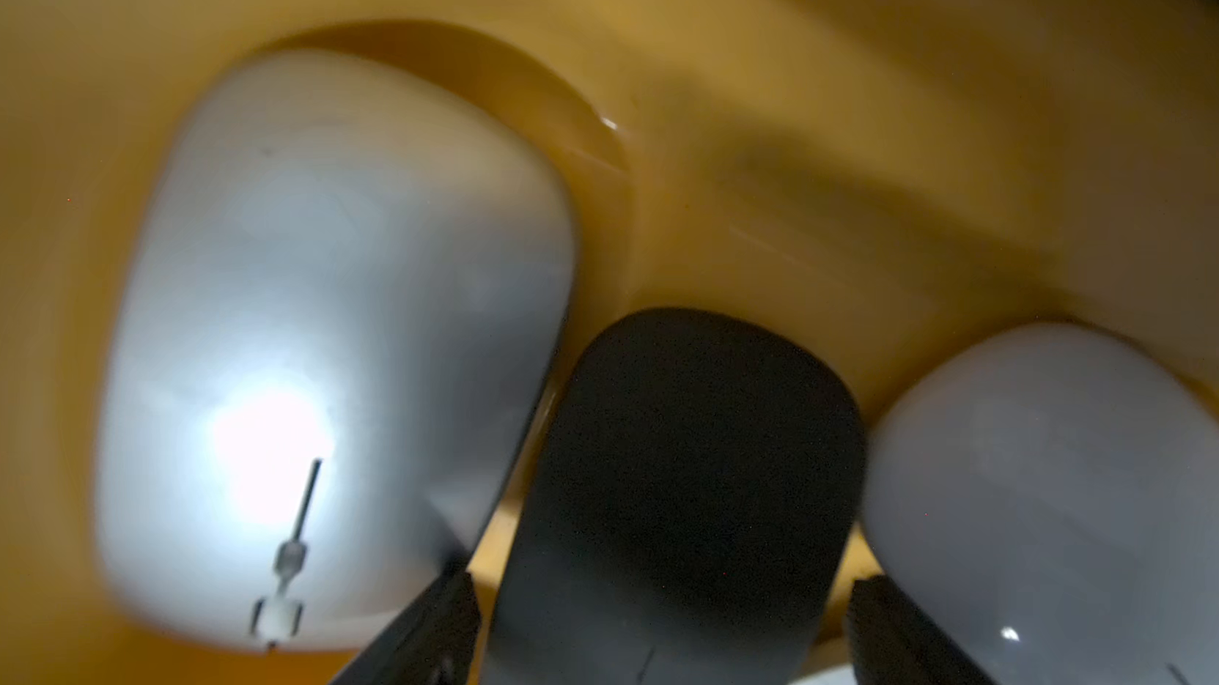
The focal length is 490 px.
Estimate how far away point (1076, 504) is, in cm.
8.0
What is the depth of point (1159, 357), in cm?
8.7
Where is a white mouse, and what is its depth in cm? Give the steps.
Location: (353, 268)
Endpoints: (237, 647), (413, 77)
Span in pixels = √((413 - 237)² + (647 - 77)²) = 597 px
Physical span ≈ 9.3 cm
Depth = focal length · physical span / span in pixels = 490 · 9.3 / 597 = 7.6 cm
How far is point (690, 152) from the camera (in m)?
0.08
